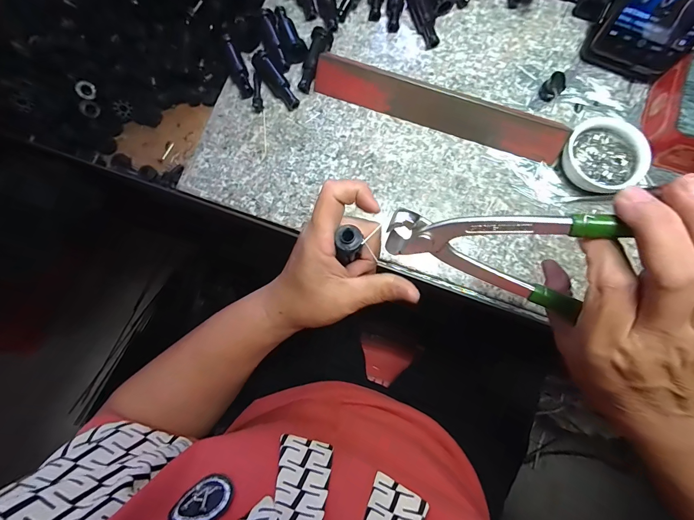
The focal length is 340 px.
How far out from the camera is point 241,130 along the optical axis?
0.366 m

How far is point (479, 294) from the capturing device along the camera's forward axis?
1.071ft

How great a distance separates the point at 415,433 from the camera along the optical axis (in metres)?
0.349

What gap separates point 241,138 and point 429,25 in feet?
0.790

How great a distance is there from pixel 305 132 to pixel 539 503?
1200 millimetres

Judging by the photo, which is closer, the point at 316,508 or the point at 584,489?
the point at 316,508

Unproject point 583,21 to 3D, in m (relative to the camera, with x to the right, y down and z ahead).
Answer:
(0.267, -0.270, 0.382)

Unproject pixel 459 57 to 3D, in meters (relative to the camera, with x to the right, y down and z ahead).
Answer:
(0.125, -0.225, 0.376)

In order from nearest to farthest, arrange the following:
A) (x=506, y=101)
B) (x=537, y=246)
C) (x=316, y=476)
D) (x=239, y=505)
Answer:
(x=239, y=505) → (x=316, y=476) → (x=537, y=246) → (x=506, y=101)

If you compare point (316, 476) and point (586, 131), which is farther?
point (586, 131)

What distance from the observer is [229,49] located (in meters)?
0.364

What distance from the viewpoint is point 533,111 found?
0.361 meters

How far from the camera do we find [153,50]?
15.17 inches

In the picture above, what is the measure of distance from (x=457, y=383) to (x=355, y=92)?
40.2 centimetres

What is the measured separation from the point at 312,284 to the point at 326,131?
0.200m

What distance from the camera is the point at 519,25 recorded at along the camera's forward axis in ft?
1.254

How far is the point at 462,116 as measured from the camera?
35.8 cm

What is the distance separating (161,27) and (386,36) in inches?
10.12

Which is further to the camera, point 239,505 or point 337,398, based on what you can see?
point 337,398

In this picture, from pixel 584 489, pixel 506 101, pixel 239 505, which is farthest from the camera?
pixel 584 489

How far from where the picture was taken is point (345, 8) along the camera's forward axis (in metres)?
0.378

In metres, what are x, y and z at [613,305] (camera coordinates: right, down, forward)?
(0.134, 0.023, 0.170)

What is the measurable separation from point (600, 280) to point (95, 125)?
49.5cm
